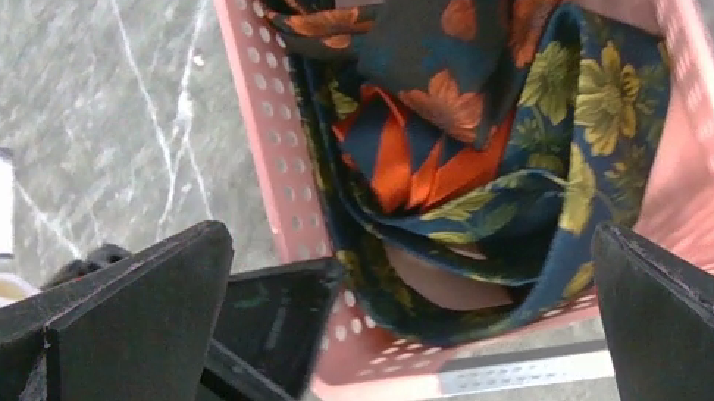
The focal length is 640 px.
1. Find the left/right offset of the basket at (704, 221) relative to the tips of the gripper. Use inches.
I'd say 5.1 inches right.
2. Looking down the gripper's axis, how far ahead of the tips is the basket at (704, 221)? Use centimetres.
8.6 centimetres more.
